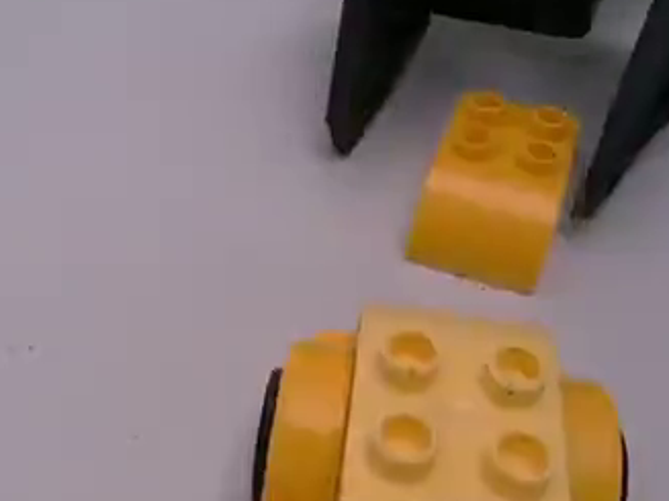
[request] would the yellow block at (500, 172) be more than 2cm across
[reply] Yes.
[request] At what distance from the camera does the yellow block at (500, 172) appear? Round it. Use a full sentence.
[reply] The yellow block at (500, 172) sits 19cm from the camera.
